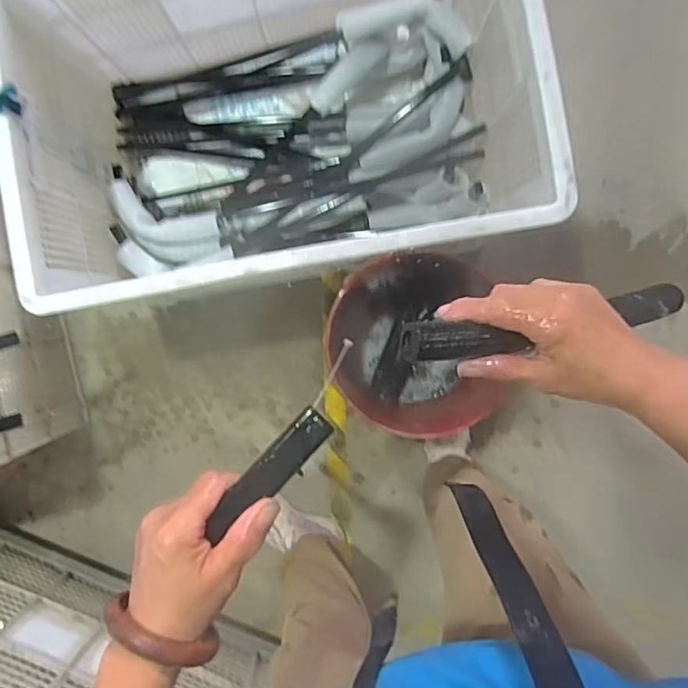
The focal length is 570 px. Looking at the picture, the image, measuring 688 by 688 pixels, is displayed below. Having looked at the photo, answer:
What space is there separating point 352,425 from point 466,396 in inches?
10.44

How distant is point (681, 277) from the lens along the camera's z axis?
4.336 ft

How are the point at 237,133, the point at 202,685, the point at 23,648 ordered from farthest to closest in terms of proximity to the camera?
1. the point at 237,133
2. the point at 202,685
3. the point at 23,648

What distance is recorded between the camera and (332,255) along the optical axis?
0.818 m

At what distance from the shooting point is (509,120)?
941 mm

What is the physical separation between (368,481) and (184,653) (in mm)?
995

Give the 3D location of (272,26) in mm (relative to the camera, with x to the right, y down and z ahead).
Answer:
(-153, -676, 1153)

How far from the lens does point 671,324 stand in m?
1.311

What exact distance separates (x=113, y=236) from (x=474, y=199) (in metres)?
0.723

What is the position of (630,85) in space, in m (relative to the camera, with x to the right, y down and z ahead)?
(0.598, -0.550, 1.246)

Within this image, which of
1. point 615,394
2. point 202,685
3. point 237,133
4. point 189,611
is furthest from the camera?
point 237,133

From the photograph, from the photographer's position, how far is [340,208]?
1.249 m

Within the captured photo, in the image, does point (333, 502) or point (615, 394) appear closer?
point (615, 394)

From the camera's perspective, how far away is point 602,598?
55.39 inches

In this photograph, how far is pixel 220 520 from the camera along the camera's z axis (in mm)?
381

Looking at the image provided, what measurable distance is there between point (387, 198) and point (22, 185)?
710 millimetres

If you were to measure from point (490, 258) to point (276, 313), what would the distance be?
490 mm

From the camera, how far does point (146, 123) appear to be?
49.76 inches

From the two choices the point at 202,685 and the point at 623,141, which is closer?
the point at 202,685

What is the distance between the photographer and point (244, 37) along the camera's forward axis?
117.7 cm

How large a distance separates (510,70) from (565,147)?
19.1 centimetres

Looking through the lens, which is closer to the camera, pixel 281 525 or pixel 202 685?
pixel 202 685

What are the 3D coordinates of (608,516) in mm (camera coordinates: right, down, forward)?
(560, 363, 1352)
